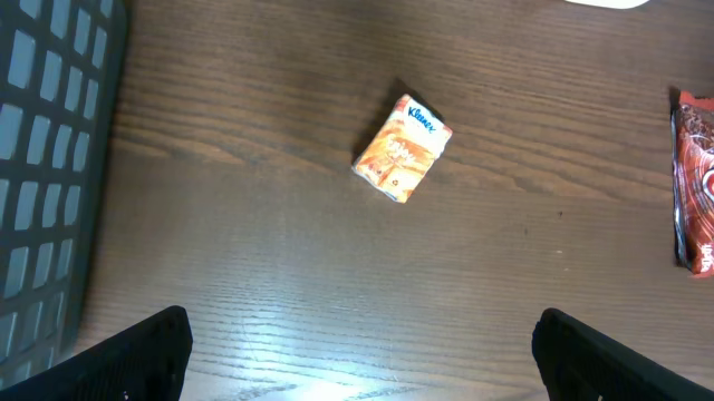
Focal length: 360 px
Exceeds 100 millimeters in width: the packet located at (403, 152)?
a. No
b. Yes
a
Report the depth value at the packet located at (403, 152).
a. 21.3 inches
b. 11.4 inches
b
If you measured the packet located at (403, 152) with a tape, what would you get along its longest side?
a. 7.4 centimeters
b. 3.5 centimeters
a
